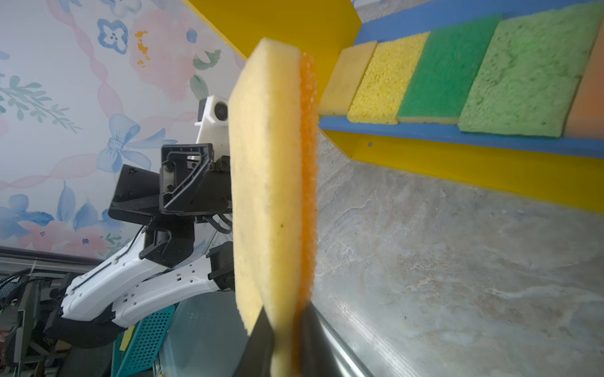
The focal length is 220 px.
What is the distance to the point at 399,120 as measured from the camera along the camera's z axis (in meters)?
0.294

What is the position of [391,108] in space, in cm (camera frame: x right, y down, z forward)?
(11.6, -9.9, 29.7)

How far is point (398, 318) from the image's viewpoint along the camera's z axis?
1.160ft

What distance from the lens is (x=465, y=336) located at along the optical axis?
30.2 cm

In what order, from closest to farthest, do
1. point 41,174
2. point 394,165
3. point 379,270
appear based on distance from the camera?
point 379,270
point 394,165
point 41,174

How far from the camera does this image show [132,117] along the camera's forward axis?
0.519 metres

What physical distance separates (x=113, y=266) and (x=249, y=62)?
1.379 feet

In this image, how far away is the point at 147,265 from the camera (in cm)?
33.6

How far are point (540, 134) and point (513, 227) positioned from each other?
15.8 centimetres

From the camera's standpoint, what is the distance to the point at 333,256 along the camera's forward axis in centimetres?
45.5

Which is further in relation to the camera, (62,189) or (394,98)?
(62,189)

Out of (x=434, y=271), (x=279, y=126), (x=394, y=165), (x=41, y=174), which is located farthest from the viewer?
(x=41, y=174)

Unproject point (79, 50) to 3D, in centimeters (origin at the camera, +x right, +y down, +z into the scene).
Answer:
(-46.4, -27.2, 42.4)

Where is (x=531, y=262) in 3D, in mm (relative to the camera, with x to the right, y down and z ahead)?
(278, 85, 289)

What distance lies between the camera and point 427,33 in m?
0.299

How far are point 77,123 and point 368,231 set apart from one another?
2.194 feet

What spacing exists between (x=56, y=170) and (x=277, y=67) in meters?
0.690

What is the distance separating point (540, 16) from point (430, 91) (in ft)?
0.321

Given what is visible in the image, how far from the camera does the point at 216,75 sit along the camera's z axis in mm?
610

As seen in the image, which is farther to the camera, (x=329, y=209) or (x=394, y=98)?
(x=329, y=209)

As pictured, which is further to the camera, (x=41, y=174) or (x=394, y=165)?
(x=41, y=174)

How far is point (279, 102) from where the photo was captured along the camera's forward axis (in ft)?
0.215

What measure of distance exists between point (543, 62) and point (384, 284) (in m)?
0.317
